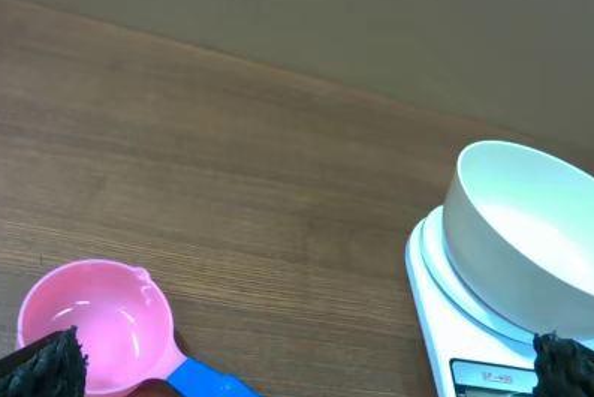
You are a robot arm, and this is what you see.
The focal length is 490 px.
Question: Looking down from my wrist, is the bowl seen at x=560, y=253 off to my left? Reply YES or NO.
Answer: NO.

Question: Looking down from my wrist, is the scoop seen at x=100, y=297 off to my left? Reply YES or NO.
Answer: YES.

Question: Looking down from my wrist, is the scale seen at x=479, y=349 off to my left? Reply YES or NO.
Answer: NO.

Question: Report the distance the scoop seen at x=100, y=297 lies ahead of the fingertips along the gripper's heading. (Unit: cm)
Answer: 14.6 cm.

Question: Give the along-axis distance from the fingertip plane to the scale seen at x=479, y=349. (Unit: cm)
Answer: 17.2 cm.

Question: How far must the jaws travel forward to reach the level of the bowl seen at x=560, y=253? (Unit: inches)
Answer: 10.3 in.

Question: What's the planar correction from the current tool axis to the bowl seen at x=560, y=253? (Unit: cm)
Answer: Right: 19.7 cm; down: 15.0 cm.

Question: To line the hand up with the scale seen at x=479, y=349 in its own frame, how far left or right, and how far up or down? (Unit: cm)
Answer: Right: 10.7 cm; down: 16.6 cm.

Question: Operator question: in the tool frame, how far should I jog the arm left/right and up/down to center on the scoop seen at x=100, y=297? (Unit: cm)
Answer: Left: 12.2 cm; down: 10.2 cm.

